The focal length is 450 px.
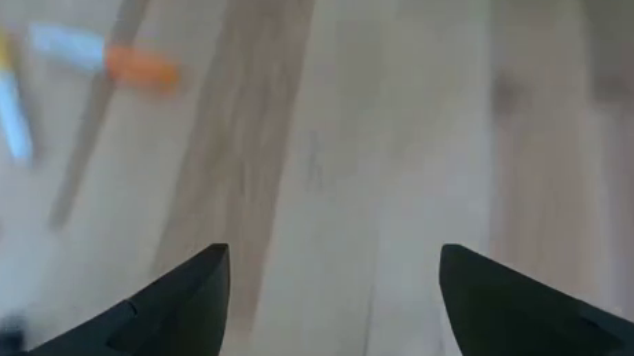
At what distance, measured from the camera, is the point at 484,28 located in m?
0.220

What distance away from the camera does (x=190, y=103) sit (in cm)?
20.9

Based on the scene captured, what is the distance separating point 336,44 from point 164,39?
0.290 ft

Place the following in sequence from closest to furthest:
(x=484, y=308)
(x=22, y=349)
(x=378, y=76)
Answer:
(x=484, y=308) < (x=22, y=349) < (x=378, y=76)

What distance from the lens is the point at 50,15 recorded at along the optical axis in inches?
9.27

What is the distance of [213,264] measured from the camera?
3.56 inches

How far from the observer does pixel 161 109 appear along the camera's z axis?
0.208m

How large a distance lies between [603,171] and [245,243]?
15.0 cm

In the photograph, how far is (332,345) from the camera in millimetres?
164

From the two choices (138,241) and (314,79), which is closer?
(138,241)

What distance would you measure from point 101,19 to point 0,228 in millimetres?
119

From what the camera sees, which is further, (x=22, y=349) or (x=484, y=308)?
(x=22, y=349)

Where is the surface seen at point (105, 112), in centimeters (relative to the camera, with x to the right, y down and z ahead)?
(-10.2, -3.2, 20.9)

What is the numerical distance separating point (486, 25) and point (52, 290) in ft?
0.753

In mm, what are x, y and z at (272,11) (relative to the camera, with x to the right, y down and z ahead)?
(-23, -86, 230)

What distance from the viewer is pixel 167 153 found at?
0.652 feet

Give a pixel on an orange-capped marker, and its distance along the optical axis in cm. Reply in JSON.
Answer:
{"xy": [106, 57], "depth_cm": 21.5}

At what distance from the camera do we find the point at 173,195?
0.624 feet
